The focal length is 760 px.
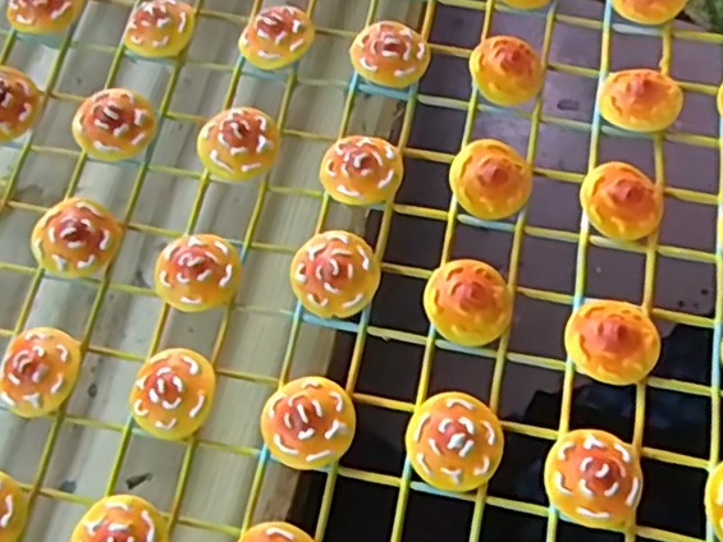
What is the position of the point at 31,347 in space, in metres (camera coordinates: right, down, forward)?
(-0.074, 0.017, 0.172)

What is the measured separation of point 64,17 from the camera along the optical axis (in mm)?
206

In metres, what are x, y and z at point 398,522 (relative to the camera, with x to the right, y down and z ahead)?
(0.008, 0.053, 0.162)

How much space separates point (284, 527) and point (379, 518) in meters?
0.021

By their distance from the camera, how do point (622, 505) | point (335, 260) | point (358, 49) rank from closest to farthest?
point (622, 505)
point (335, 260)
point (358, 49)

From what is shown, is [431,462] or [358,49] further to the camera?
[358,49]

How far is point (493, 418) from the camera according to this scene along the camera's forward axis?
0.540 ft

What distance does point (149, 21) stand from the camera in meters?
0.200

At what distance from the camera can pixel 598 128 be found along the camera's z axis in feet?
0.642

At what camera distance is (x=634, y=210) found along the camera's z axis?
179 millimetres

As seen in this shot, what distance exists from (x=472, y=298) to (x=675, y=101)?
7.5cm

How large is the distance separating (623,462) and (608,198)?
0.199 ft

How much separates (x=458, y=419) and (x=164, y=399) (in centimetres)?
6.3

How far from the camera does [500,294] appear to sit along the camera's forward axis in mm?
175

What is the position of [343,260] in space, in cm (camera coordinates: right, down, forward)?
(-0.4, -0.3, 17.6)

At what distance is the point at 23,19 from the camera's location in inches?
8.04

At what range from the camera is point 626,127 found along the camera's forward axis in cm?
19.1

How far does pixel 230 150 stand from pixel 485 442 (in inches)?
3.63

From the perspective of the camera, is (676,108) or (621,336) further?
(676,108)

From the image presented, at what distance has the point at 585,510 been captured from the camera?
0.155 metres

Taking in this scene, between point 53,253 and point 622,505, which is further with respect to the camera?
point 53,253

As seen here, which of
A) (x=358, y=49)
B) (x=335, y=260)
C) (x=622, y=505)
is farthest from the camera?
(x=358, y=49)

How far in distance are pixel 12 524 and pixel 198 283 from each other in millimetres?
64
